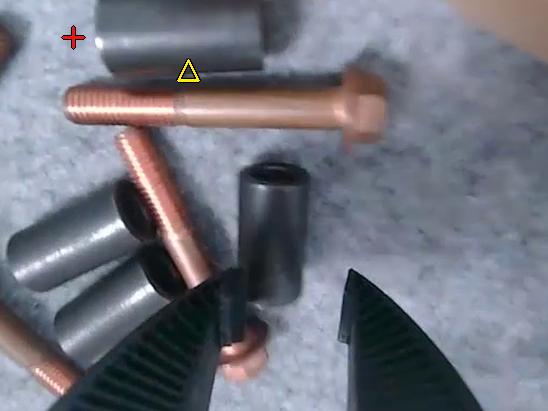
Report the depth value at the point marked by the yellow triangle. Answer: 106mm
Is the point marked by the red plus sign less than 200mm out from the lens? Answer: yes
